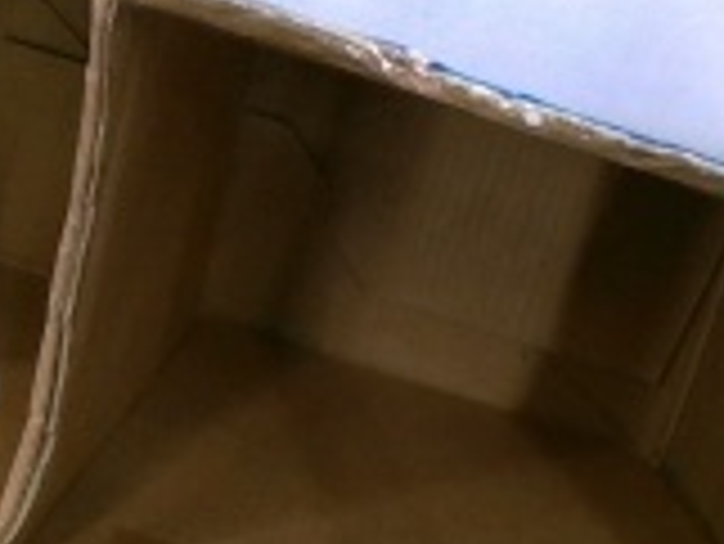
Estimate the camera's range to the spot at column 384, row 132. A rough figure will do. 12 inches
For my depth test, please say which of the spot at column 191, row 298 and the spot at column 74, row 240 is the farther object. the spot at column 191, row 298
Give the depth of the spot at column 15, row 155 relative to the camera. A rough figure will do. 12 inches
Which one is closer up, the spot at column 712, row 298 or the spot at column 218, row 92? the spot at column 218, row 92
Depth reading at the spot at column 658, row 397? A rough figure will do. 12 inches
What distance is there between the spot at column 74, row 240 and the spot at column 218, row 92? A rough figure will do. 4 inches
